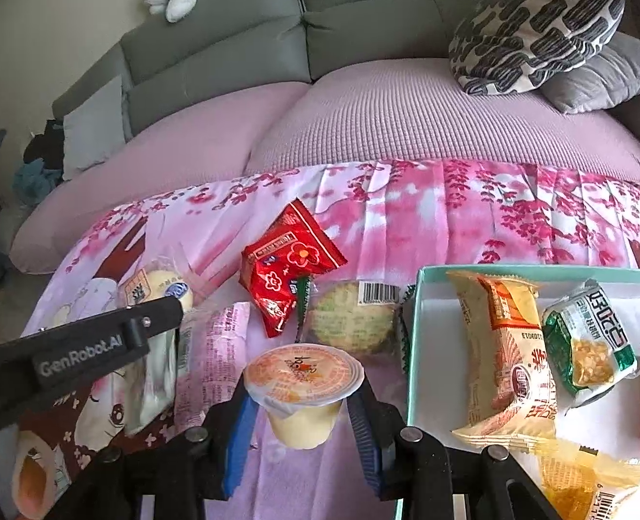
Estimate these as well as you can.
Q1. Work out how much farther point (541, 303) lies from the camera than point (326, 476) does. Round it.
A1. 2cm

